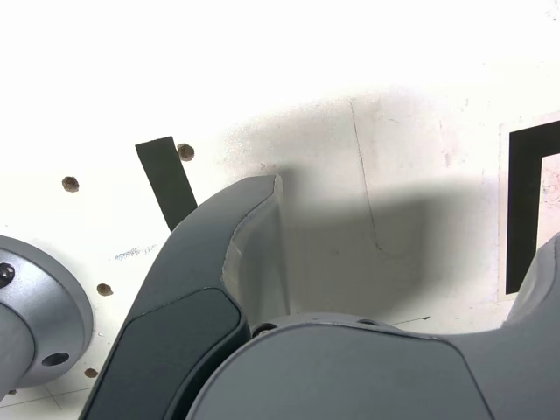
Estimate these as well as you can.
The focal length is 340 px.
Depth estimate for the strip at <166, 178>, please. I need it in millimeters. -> 179 mm
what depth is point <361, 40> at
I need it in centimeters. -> 16 cm
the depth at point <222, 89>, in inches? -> 6 in
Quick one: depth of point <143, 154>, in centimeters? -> 17 cm
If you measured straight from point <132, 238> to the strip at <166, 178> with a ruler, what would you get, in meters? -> 0.04 m
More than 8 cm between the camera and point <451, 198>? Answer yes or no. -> Yes
